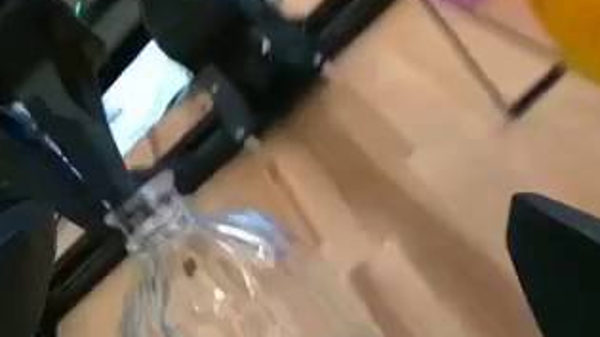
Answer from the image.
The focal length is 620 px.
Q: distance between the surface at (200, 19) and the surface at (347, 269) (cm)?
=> 25.6
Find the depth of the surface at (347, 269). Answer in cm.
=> 47.7
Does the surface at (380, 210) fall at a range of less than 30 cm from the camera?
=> No
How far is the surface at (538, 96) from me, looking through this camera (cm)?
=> 45.6
